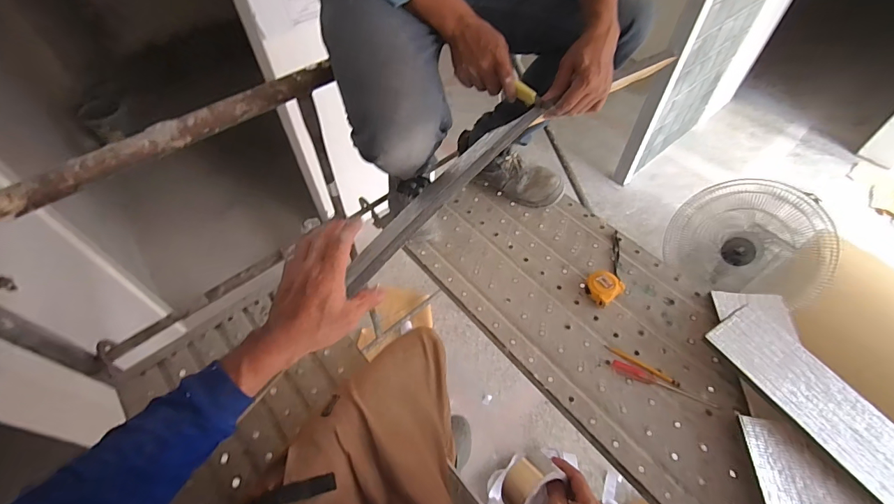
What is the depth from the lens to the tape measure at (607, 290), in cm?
86.1
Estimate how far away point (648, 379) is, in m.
0.740
